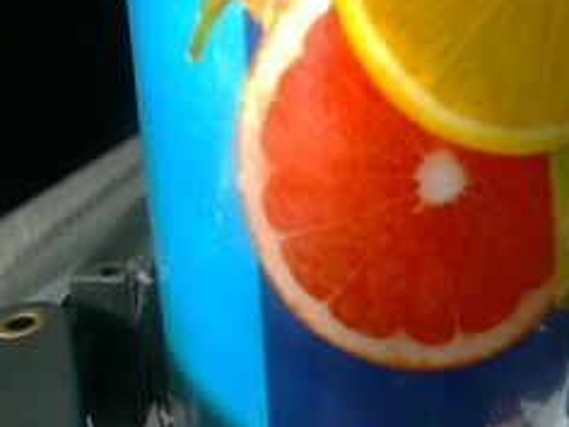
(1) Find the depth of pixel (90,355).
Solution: 7.5 cm
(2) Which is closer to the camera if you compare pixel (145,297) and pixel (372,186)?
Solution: Pixel (372,186)
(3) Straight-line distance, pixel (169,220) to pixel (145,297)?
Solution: 2.0 cm
